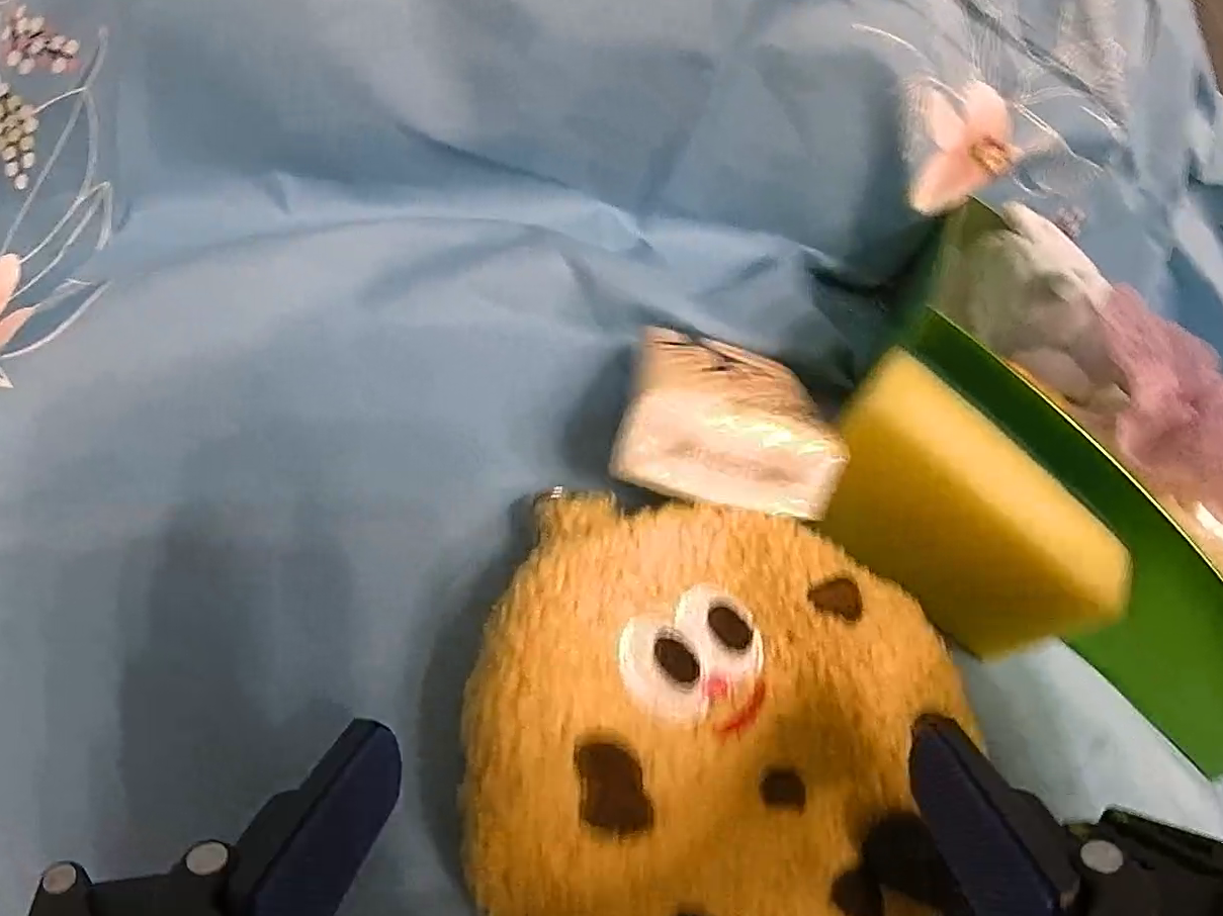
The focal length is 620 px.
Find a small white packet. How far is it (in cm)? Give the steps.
Position in the image: (720, 425)
Edge pixels: (630, 401), (845, 458)
Apparent size = √((845 − 630)² + (458 − 401)²) = 222 px
Physical size ≈ 5.5 cm
Depth = focal length × physical size ÷ apparent size = 620 × 5.5 ÷ 222 = 15.4 cm
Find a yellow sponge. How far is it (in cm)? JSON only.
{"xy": [940, 502], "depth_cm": 14.8}
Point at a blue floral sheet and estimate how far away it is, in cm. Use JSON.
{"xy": [270, 233], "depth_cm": 19.1}
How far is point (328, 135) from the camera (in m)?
0.186
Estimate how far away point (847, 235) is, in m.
0.280
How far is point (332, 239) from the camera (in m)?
0.191
